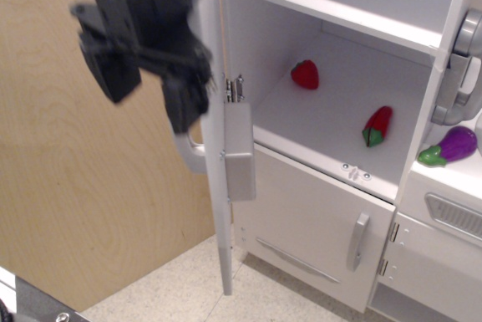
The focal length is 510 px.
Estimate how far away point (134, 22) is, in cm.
26.0
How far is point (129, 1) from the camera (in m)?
0.25
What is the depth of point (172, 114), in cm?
29.9
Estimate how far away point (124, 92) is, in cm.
33.8
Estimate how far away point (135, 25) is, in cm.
26.2
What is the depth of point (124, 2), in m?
0.25
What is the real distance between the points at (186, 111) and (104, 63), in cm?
6.4
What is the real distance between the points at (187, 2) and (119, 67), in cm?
6.8
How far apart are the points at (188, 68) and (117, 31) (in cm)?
4.3
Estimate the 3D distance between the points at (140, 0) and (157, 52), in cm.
2.9
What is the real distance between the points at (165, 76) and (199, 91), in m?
0.02
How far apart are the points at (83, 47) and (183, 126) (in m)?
0.07
